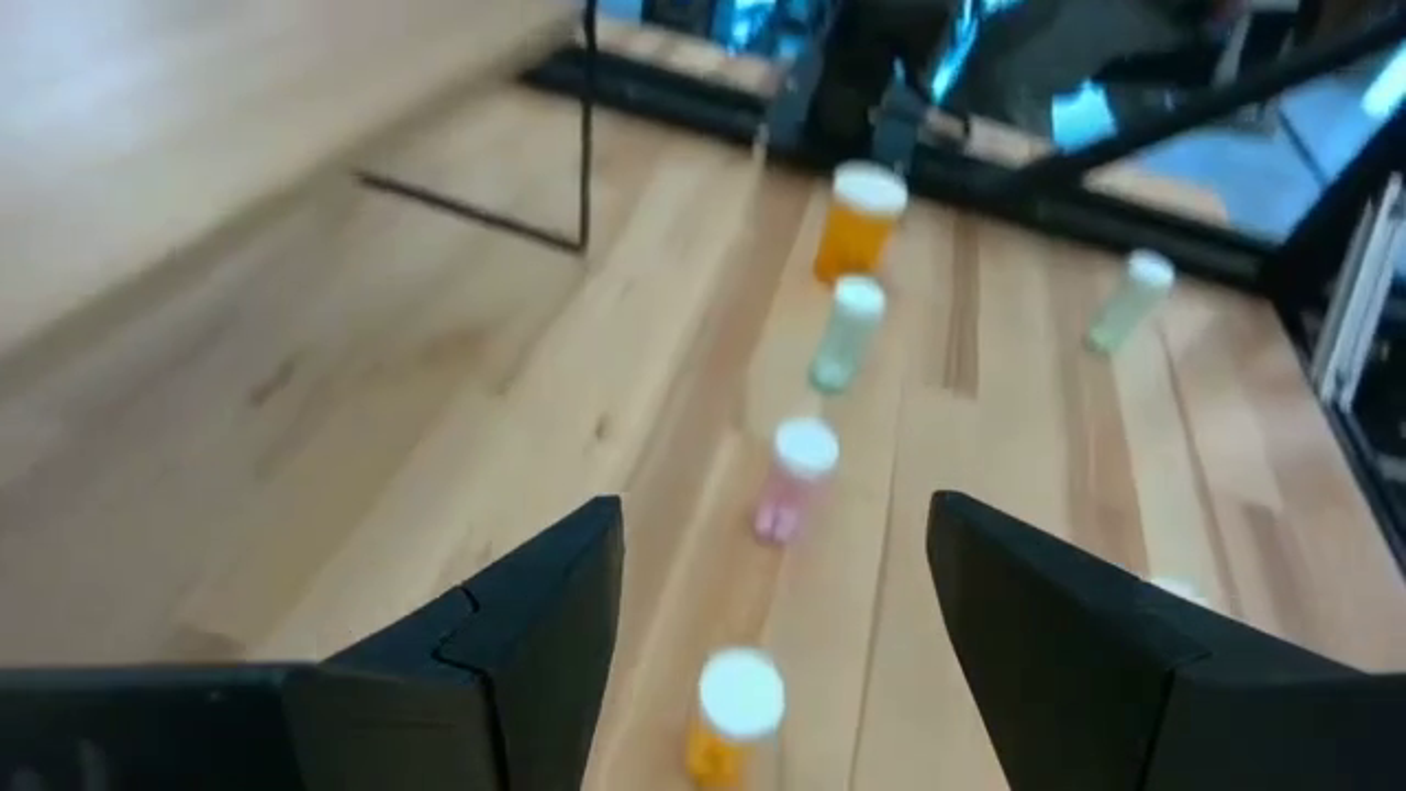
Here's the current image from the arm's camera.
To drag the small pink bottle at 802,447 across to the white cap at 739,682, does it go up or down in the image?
down
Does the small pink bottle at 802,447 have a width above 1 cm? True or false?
true
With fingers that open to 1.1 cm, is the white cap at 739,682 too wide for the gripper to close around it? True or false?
true
